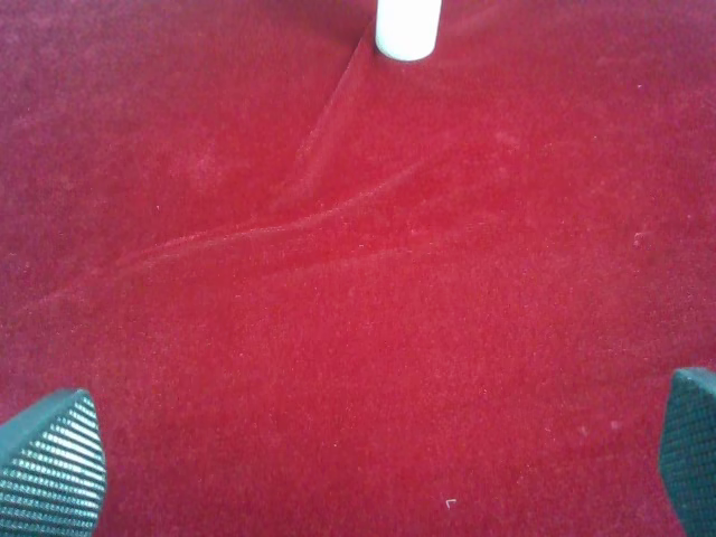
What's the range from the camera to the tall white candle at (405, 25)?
Roughly 51.6 cm.
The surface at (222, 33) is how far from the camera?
Looks like 55.6 cm.
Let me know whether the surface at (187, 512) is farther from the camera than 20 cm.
yes
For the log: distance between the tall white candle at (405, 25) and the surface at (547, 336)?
Approximately 26.0 cm.
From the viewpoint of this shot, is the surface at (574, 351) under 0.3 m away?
no
